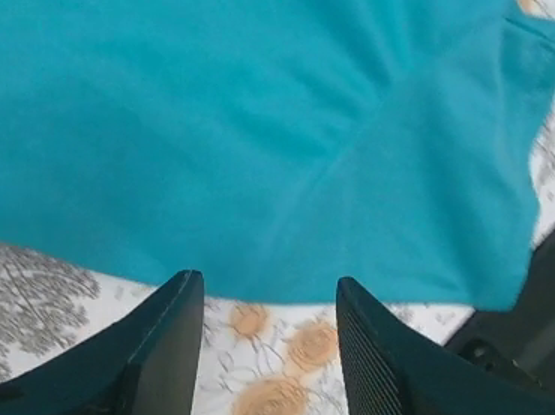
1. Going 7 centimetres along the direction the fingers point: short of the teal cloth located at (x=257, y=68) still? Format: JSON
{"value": true}
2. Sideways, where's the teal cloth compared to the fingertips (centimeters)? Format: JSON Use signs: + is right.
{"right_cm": -0.4}
